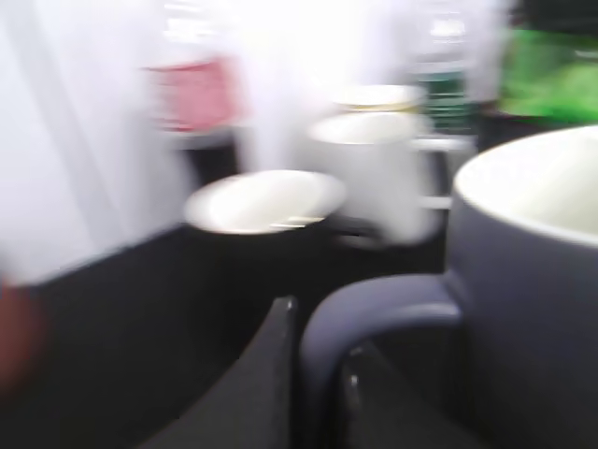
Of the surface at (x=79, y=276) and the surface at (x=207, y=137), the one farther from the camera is the surface at (x=79, y=276).
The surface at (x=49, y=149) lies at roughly 355 millimeters from the camera.
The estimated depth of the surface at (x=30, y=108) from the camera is 341 millimeters.
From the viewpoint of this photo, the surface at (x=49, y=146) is 355 millimeters away.
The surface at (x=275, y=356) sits 81 millimeters from the camera.
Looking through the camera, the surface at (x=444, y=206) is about 356 millimeters away.
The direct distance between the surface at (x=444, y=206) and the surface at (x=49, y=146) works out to 306 millimeters.
